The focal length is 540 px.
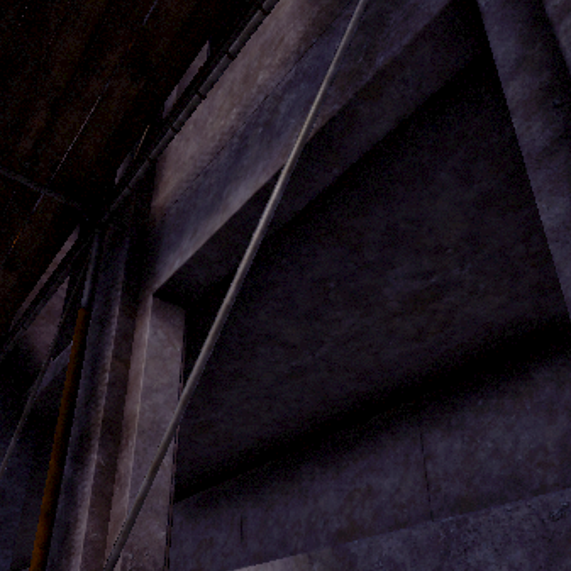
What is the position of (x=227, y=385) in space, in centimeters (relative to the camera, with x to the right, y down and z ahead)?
(-70, 126, 663)

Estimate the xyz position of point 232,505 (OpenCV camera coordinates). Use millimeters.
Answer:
(-946, 3974, 9289)

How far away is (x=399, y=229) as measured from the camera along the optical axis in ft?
14.6

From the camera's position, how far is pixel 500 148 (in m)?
3.83

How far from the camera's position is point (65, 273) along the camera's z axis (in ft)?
17.9

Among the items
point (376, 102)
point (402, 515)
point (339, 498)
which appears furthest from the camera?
point (339, 498)

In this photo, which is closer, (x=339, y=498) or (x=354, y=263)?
(x=354, y=263)

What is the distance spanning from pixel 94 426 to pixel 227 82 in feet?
9.31

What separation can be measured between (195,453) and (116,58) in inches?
243

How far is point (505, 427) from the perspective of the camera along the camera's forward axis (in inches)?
227

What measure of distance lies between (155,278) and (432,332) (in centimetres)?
294

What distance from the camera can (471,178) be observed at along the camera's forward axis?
4044mm

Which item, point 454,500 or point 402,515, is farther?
point 402,515

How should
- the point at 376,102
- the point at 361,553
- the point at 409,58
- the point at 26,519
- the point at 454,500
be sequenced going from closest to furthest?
the point at 361,553
the point at 409,58
the point at 376,102
the point at 454,500
the point at 26,519

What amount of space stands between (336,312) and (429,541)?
387 cm

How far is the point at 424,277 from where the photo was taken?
4942 mm

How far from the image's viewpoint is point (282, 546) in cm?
785

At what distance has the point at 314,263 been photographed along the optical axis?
4798 mm

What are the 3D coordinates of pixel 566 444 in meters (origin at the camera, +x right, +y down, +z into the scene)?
(2.88, 1.62, 5.14)

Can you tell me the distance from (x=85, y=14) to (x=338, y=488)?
6136 millimetres

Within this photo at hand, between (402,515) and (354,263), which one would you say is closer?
(354,263)

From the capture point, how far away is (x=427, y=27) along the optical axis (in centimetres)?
272

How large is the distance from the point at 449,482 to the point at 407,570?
16.2 feet
